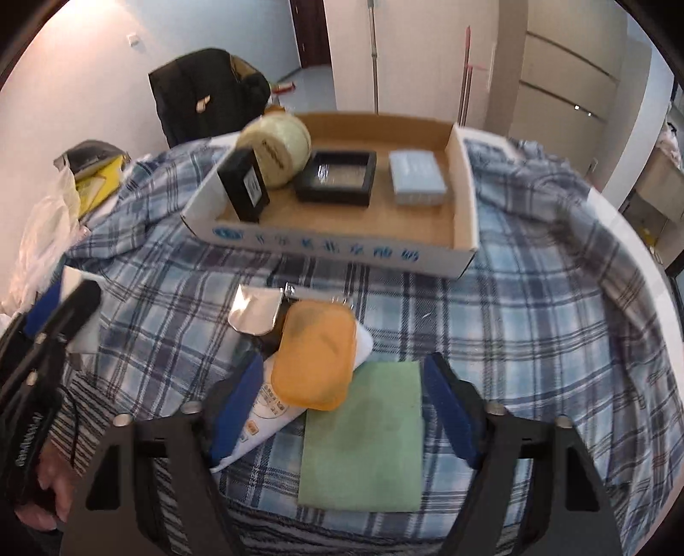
How far does the camera sit from the point at (x=416, y=306)? In centimeters, please.
=> About 18.1 cm
how far away is the point at (x=387, y=480) from the camera in this shot
In centimeters, please.
=> About 11.6 cm
Estimate depth: the point at (x=367, y=415). In centimeters, please.
=> About 14.0 cm
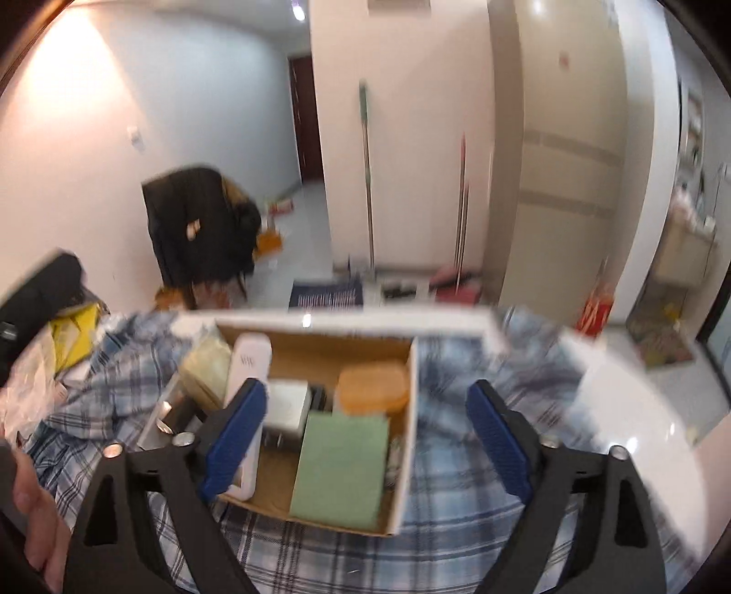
How far does the camera sit from the point at (x=348, y=477)? In centimeters, please.
=> About 18.9 cm
how far away is the point at (x=284, y=276) from the camera in this shot
In centimeters, please.
=> About 188.3 cm
Estimate depth: the point at (x=388, y=168). In centimeters, please.
=> About 138.0 cm
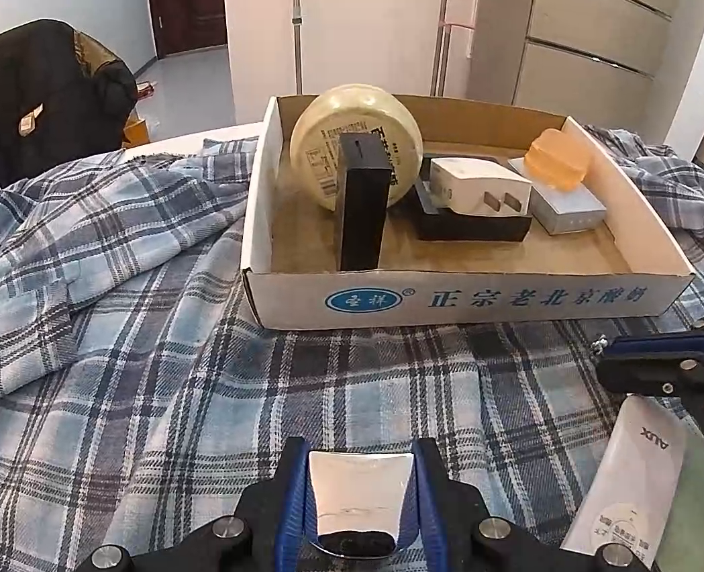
How far does the camera sit from the point at (x=343, y=141)? In centimeters, please.
=> About 17.2 cm
how far away is the point at (x=684, y=511) from the camera in this shot
In centimeters, please.
=> About 11.5 cm
Estimate depth: the point at (x=405, y=171). In centimeters, please.
=> About 21.6 cm
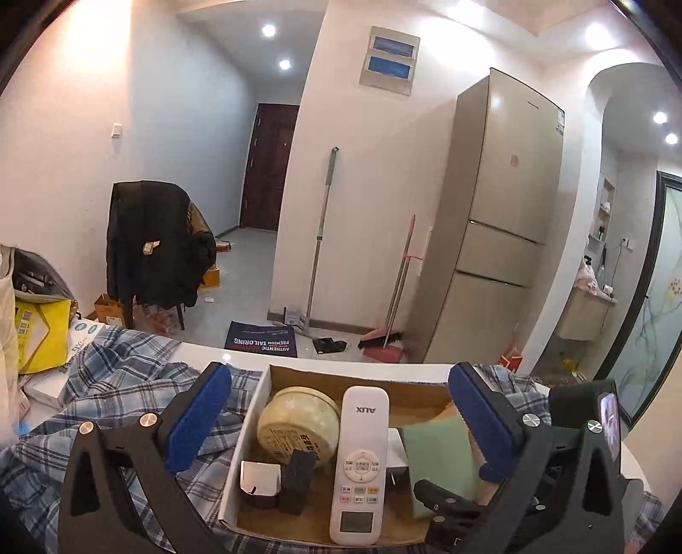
How far does the camera sit from the point at (x=391, y=268)? In centimeters, please.
=> About 162.8 cm
how far away is the point at (x=322, y=241) from the camera in this shot
In centimeters, please.
=> About 157.1 cm
Estimate depth: the point at (x=177, y=263). In centimeters, please.
=> About 112.3 cm
